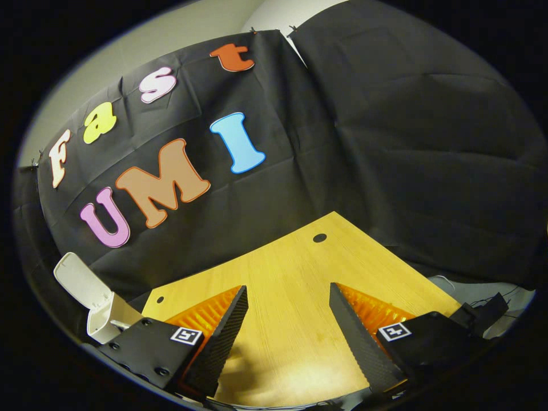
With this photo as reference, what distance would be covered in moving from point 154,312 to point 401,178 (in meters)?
1.294

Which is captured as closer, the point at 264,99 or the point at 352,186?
the point at 264,99

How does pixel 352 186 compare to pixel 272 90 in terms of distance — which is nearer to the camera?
pixel 272 90

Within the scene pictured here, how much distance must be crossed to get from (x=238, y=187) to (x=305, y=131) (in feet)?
1.393

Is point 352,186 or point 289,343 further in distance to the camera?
point 352,186

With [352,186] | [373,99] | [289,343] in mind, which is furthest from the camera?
[352,186]

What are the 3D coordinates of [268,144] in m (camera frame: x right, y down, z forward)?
(-0.024, -0.305, 0.783)

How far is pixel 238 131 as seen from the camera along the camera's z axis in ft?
2.418

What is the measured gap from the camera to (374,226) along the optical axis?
0.979 metres

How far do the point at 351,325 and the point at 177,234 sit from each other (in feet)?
2.672

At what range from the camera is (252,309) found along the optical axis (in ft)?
1.561

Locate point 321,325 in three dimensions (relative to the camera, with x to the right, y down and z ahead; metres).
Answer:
(0.111, 0.313, 0.346)

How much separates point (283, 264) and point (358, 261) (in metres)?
0.261

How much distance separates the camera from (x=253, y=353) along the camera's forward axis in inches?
12.33

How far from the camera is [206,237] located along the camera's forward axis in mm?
787

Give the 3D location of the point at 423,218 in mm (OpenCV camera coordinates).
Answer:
(680, 45, 662)

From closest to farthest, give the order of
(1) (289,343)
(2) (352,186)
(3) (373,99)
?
(1) (289,343) → (3) (373,99) → (2) (352,186)

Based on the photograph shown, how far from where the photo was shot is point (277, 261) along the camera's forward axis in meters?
0.674

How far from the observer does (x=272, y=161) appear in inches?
31.61

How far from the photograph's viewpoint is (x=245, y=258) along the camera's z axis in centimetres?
76.4

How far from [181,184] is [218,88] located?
0.514 m

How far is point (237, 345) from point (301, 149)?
877mm

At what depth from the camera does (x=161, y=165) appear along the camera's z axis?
0.665 meters
